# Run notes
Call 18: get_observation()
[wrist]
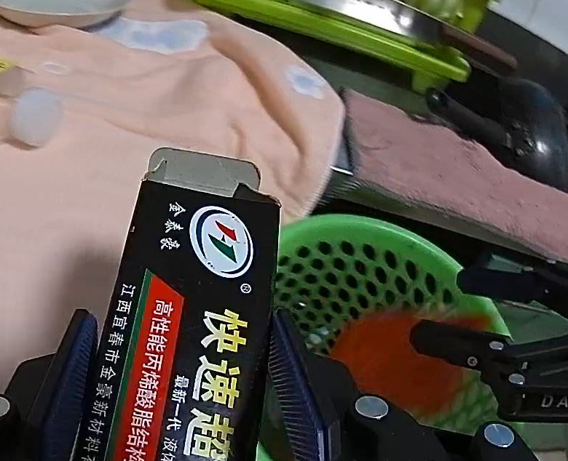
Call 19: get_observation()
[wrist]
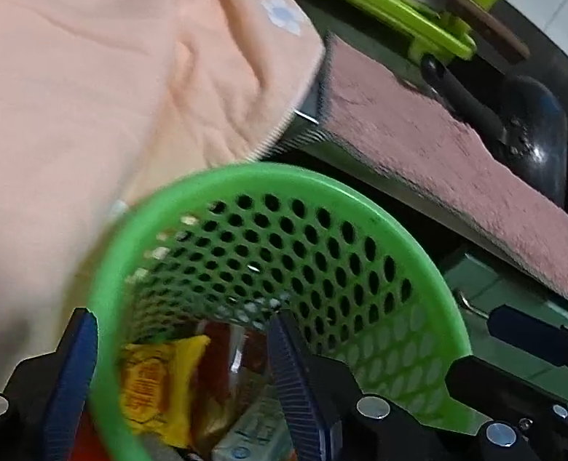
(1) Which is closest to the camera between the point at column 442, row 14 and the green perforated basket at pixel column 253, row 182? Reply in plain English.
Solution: The green perforated basket at pixel column 253, row 182 is nearer.
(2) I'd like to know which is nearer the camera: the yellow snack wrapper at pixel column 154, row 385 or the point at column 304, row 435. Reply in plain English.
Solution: Looks like the point at column 304, row 435.
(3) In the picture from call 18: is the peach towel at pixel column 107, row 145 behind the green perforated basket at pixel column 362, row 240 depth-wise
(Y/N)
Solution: N.
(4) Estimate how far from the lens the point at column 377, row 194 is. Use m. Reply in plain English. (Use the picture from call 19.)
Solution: The camera is 0.381 m from the point at column 377, row 194.
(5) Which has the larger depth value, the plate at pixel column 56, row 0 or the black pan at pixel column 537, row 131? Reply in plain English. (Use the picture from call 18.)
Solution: The more distant is the black pan.
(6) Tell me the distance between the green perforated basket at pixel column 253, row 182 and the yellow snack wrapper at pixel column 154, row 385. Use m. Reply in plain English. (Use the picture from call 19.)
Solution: It's about 0.175 m.
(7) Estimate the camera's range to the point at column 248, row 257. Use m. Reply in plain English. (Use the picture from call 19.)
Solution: I'd say 0.385 m.
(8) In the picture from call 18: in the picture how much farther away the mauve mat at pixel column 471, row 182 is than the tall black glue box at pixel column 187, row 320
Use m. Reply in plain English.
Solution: 0.334 m.
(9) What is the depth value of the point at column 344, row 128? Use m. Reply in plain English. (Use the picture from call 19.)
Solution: Maybe 0.336 m.
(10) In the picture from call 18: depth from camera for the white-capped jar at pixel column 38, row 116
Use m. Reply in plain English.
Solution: Roughly 0.269 m.
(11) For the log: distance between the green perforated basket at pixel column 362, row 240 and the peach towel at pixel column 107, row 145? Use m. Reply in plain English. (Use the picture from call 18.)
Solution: About 0.234 m.
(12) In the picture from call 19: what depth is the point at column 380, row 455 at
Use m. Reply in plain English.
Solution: Maybe 0.069 m.
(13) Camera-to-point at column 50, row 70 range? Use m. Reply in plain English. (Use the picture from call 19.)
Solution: I'd estimate 0.220 m.
